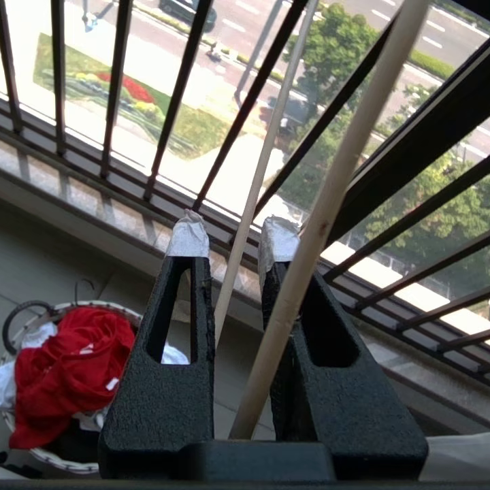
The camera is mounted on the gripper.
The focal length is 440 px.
Trimming one side off the image so that the round laundry basket seen at (81, 468) stays in, which side goes, the right or left?
=> right
If you faced the camera, which of your ears, right or left, would be farther from the round laundry basket seen at (81, 468)?
=> left
For a person standing where the camera is and facing the same way, which hand, right or left, is farther from the red garment seen at (62, 376)?
=> right
